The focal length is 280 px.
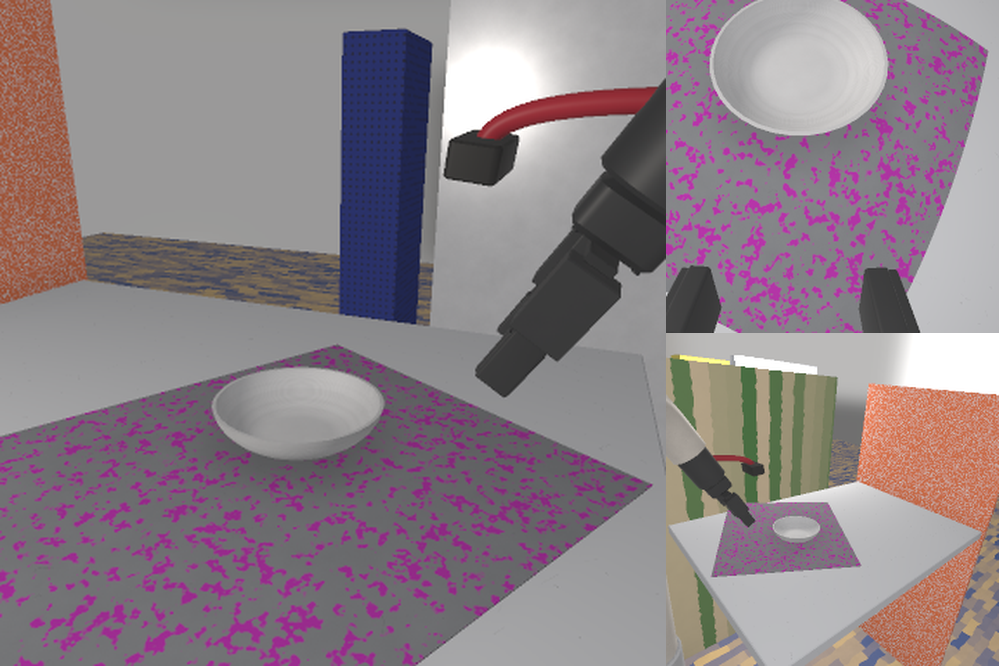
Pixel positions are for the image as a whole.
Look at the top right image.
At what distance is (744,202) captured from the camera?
212mm

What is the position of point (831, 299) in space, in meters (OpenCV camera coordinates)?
(0.000, 0.105, 0.205)

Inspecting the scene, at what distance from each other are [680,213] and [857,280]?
15.4cm

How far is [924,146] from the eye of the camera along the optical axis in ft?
0.802

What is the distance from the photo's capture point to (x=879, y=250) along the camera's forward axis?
0.718 ft

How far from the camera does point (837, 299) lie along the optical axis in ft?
0.675

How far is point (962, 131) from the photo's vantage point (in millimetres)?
254

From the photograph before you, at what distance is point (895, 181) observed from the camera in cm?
23.3

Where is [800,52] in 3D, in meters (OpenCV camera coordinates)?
(-0.028, -0.105, 0.243)

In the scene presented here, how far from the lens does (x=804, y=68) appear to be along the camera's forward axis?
240mm

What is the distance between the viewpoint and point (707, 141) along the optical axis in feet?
0.717
